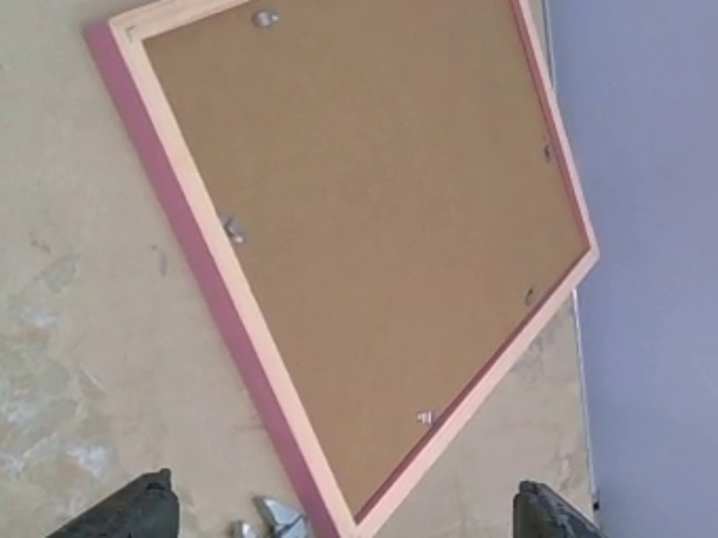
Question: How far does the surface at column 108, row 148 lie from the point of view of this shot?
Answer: Its depth is about 468 mm.

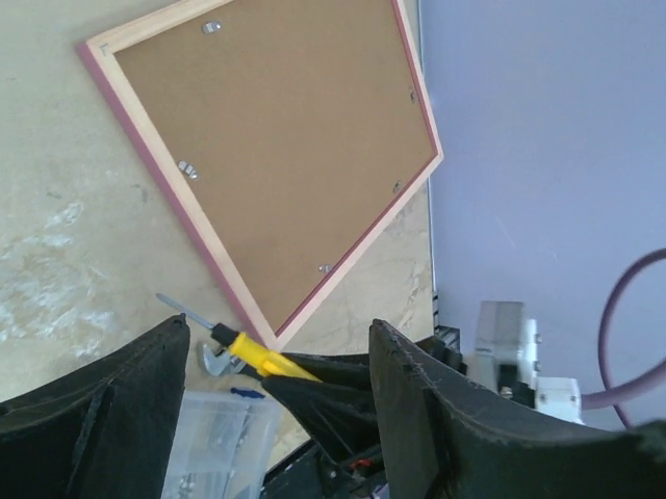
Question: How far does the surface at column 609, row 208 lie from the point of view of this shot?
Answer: Its depth is about 645 mm.

